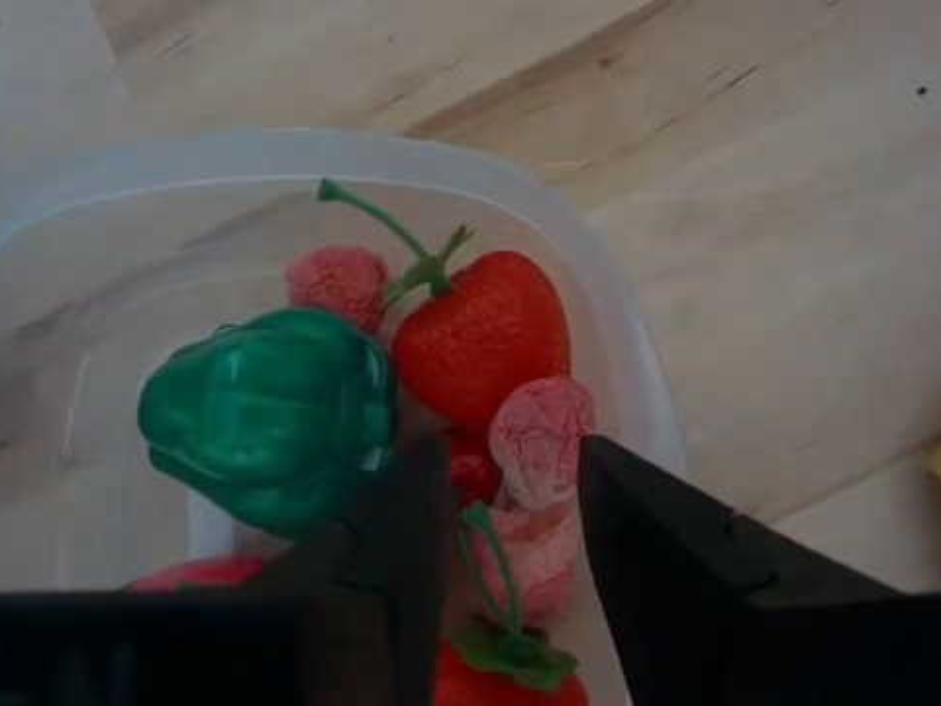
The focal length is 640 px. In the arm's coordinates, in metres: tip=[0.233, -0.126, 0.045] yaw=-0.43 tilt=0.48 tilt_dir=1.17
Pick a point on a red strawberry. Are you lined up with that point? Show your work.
Red strawberry: at (481, 336)
Where the gripper would land: (509, 466)
Error right in the image ≈ -0.005 m
Error up in the image ≈ 0.025 m
Image right, in the arm's axes = (cos(yaw), sin(yaw)) = (cos(-0.43), sin(-0.43)) = (0.909, -0.417)
Image up, in the arm's axes = (-sin(yaw), cos(yaw)) = (0.417, 0.909)
Move = error right * image right + error up * image up = -0.005 * (0.909, -0.417) + 0.025 * (0.417, 0.909) = (0.006, 0.025) m
Target = tip + move = (0.233, -0.126) + (0.006, 0.025) = (0.239, -0.101) m
Distance to move = sqrt(0.006^2 + 0.025^2) = 0.026 m
Lined up (within 0.02 m)? 0.026 >= 0.02, so no
